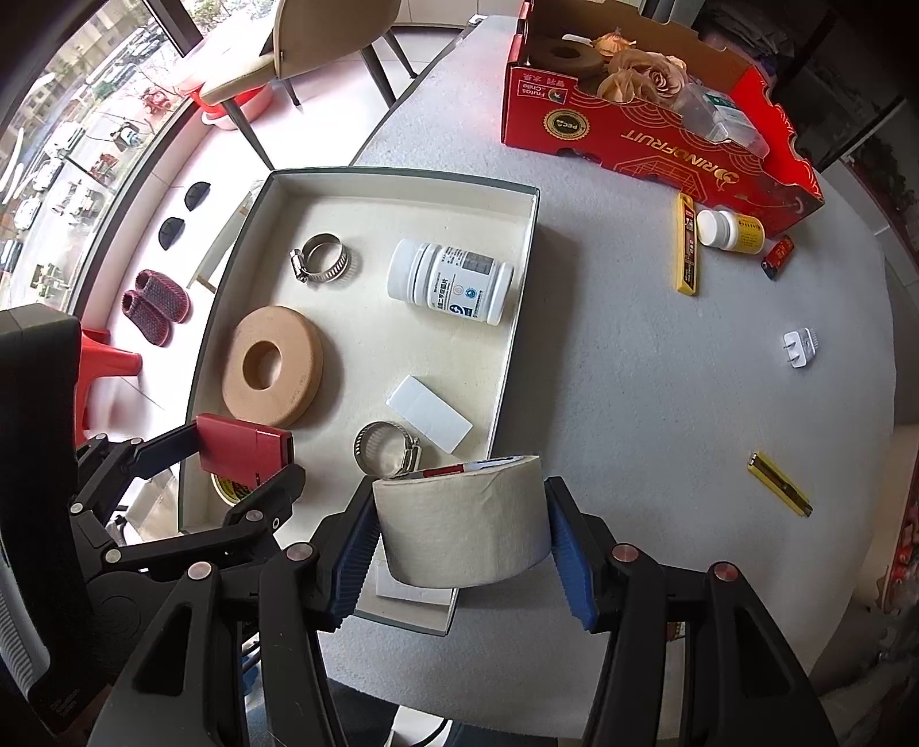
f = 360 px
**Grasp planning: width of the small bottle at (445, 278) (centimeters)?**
About 3.6 cm across.

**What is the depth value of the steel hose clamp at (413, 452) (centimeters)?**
I'd say 19.9 cm.

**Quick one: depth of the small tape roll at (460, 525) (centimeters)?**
Close to 8.1 cm.

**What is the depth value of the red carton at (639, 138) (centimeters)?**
18.5 cm.

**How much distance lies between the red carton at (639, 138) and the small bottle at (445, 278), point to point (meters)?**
Best guess: 0.185 m.

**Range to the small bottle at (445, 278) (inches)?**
It's roughly 7.1 in from the lens.

